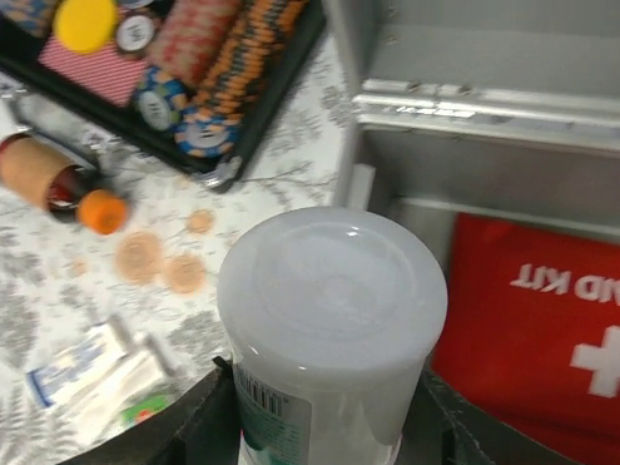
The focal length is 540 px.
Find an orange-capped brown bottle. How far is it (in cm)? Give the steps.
Position in the image: (36, 169)
Opposite edges: (45, 209), (75, 161)
Span in pixels = √((75 − 45)² + (209 − 161)²) = 57 px
Physical span ≈ 3.9 cm
Distance = focal length × physical span / span in pixels = 540 × 3.9 / 57 = 36.9 cm
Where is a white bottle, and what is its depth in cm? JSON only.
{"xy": [332, 295], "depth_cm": 10.3}
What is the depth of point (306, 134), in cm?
37.2
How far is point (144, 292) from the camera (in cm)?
39.3
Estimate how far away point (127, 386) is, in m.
0.38
